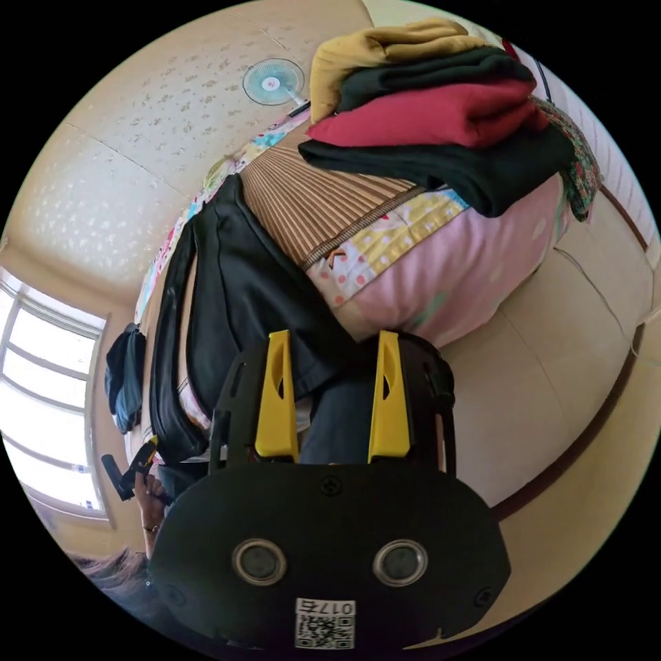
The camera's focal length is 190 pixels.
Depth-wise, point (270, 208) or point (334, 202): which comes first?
Point (334, 202) is closer.
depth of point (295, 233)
0.261m or so.
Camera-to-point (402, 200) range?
About 0.189m.
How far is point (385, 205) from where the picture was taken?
The camera is 0.198m from point (385, 205).
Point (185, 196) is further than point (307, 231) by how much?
Something like 0.719m.
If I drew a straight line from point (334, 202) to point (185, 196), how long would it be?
I'd say 1.572m.
